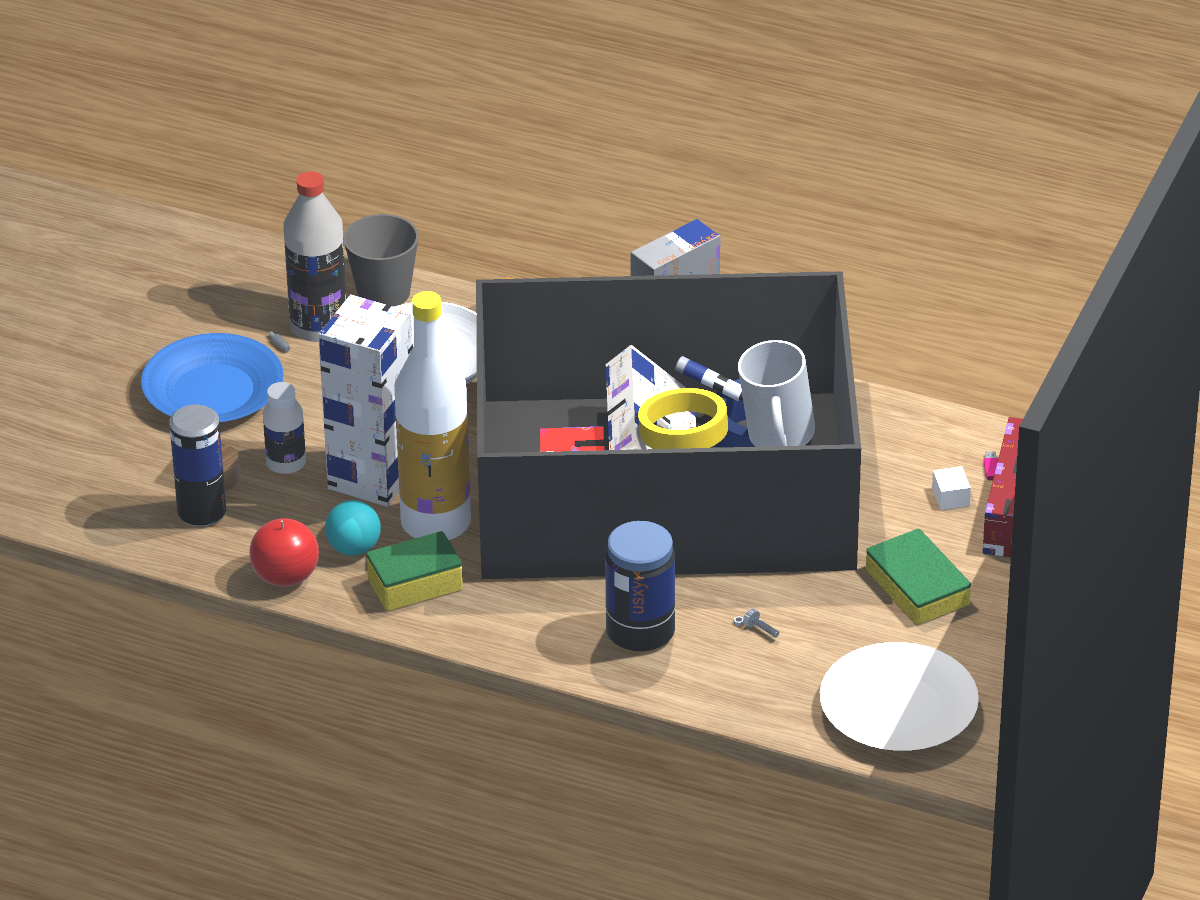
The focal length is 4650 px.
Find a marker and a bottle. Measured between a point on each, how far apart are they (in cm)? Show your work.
Marker: pixel (709, 378), depth ≈ 509.0 cm
Bottle: pixel (313, 258), depth ≈ 518.0 cm
Gap across the image ≈ 45.9 cm
Depth gap = 518.0 - 509.0 = 9.0 cm
Distance = sqrt(gap across the image^2 + depth gap^2) = sqrt(45.9^2 + 9.0^2) = 46.8 cm
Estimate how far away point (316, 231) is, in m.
5.163
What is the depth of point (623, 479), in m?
4.862
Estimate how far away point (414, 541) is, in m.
4.934
